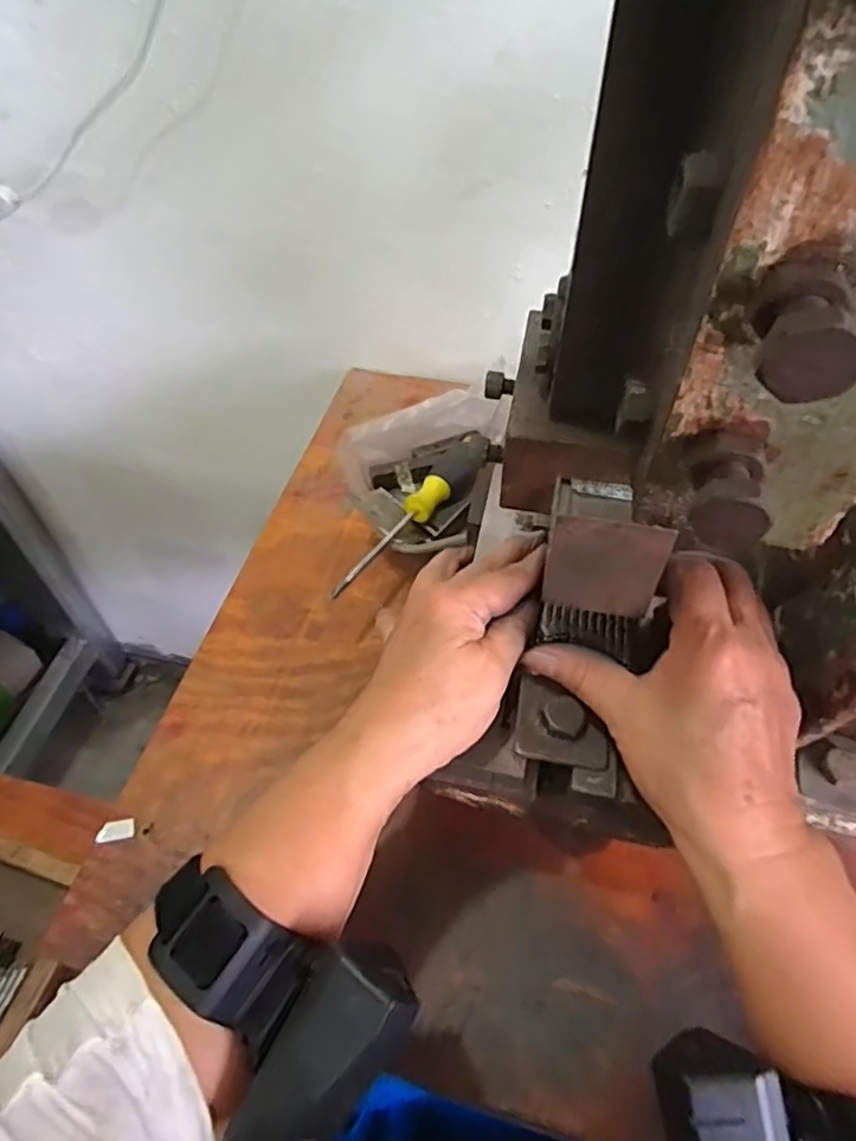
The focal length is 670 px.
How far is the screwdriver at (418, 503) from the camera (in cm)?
46.5
